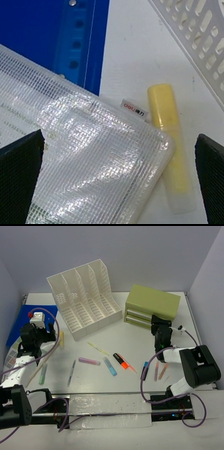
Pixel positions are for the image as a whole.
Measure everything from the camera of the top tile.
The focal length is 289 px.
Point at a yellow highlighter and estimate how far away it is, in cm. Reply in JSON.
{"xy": [164, 124], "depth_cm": 26.3}
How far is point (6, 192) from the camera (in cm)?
10.7
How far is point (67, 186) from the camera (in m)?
0.247
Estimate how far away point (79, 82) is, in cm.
28.1
